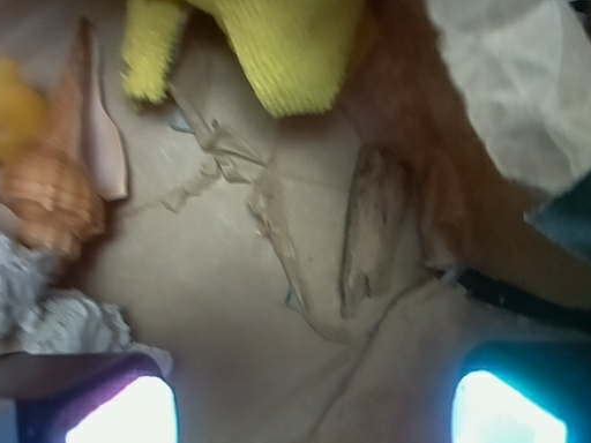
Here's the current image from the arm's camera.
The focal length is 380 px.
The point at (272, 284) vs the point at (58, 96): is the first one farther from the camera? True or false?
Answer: True.
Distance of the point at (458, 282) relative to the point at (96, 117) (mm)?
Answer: 144 millimeters.
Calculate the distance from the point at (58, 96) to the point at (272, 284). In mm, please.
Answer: 98 millimeters.
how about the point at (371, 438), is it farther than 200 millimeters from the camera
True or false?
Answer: False.
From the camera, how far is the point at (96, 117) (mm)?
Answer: 130 millimeters.
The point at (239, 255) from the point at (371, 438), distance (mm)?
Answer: 91 millimeters.
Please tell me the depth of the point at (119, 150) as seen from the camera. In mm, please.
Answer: 132 millimeters.
